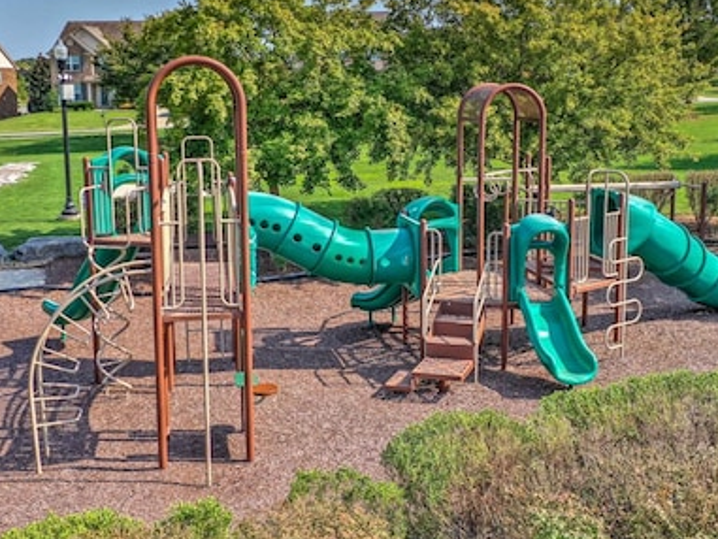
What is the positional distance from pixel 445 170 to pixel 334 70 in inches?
584

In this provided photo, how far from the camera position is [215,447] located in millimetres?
8568

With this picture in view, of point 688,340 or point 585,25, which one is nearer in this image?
point 688,340

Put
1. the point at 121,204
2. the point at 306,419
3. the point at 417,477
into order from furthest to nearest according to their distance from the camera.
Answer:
the point at 121,204 > the point at 306,419 > the point at 417,477

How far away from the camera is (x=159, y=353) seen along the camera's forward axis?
7.92 meters

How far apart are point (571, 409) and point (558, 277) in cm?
347

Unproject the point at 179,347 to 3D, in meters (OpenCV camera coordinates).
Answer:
(-2.32, 1.01, 12.01)

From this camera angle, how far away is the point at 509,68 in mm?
15369

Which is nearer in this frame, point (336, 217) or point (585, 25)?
point (585, 25)

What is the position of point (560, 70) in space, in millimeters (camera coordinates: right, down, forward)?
(3366, -3318, 15078)

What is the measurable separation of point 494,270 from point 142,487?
5.42m

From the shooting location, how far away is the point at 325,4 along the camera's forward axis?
15.4 m

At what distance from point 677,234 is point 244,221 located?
6.77 metres

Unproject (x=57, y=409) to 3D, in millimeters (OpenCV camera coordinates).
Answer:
(-2958, 1372, 9131)

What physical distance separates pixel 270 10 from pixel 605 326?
23.0 feet

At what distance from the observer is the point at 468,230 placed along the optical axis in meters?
17.5

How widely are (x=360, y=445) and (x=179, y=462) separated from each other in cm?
163

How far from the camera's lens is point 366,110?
14.9 m

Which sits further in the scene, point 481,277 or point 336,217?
point 336,217

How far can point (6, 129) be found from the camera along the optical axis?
55.5m

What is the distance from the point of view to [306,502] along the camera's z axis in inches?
220

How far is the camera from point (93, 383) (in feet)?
33.8

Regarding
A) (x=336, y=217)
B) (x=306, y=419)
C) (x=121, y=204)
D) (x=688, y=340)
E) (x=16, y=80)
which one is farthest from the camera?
(x=16, y=80)
